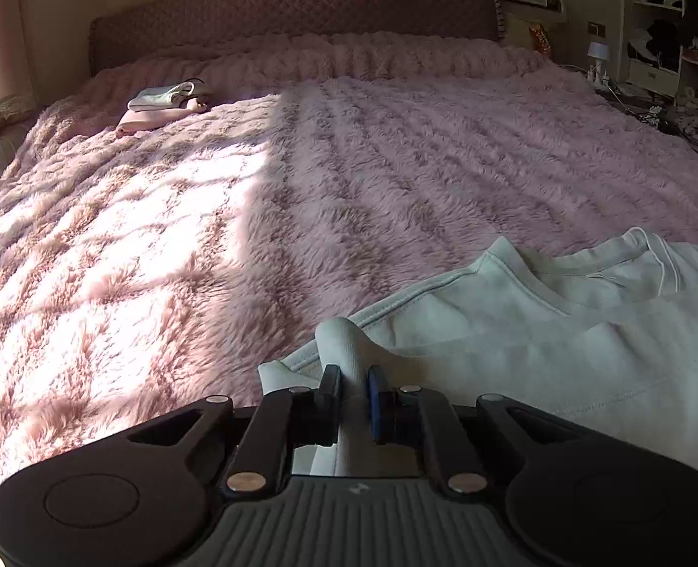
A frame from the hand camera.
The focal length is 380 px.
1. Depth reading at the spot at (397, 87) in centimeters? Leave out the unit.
98
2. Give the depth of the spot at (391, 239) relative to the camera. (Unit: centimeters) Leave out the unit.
31
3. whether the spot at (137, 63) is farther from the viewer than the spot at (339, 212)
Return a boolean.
true
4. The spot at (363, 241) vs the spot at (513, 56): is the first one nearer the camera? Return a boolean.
true
